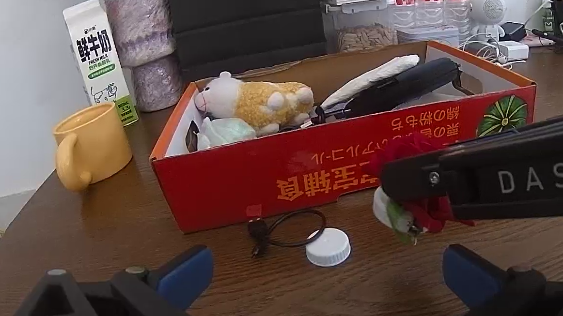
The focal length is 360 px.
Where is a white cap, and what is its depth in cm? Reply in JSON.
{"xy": [331, 247], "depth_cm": 23.3}
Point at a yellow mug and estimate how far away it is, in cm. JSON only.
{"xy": [94, 148], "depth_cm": 36.9}
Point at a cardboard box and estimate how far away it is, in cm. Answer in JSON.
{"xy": [283, 173], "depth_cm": 26.5}
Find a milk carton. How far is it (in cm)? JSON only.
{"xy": [94, 52], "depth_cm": 48.5}
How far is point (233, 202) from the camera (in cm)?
27.0
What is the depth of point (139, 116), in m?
0.594
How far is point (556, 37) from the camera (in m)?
0.669
